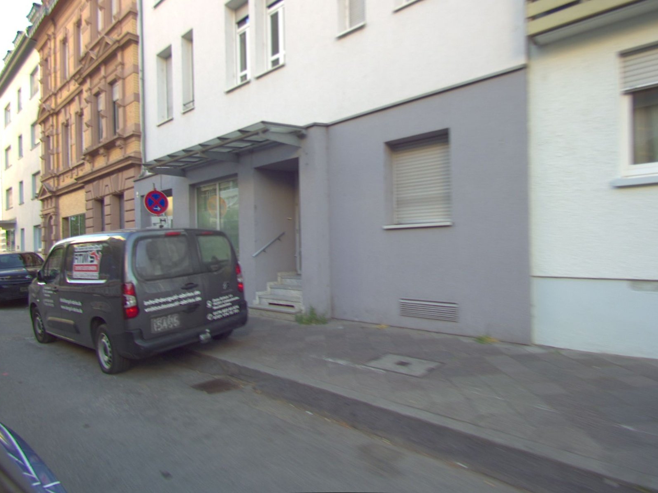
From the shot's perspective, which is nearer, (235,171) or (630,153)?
(630,153)

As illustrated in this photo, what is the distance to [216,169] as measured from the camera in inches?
373

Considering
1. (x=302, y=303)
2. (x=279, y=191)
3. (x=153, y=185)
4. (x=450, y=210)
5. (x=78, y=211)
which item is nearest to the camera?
(x=450, y=210)

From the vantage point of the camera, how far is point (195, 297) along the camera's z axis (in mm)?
5352

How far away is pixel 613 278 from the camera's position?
456 centimetres

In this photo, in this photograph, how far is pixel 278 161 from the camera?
798 cm

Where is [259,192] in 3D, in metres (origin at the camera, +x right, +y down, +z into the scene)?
(-1.44, -1.10, 8.56)

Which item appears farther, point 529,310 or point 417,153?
point 417,153

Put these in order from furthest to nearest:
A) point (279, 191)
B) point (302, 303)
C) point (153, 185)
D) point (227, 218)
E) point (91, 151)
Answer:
point (91, 151), point (153, 185), point (227, 218), point (279, 191), point (302, 303)

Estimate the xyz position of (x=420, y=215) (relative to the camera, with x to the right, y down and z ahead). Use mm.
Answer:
(1451, -478, 6473)

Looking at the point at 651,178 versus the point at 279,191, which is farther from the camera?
the point at 279,191

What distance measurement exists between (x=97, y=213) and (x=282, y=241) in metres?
10.4

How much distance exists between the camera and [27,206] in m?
24.3

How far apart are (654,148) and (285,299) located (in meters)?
6.30

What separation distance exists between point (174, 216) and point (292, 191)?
3.67 m

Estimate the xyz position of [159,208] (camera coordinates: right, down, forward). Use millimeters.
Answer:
(-4133, -903, 10167)

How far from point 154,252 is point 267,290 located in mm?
3822

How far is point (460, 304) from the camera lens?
5.68 meters

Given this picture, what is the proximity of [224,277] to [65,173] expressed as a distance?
16.8 metres

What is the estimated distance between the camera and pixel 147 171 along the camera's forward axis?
12.7 m

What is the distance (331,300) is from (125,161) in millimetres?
8928

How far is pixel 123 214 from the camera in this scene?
14.5 metres

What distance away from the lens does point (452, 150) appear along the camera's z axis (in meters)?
6.11
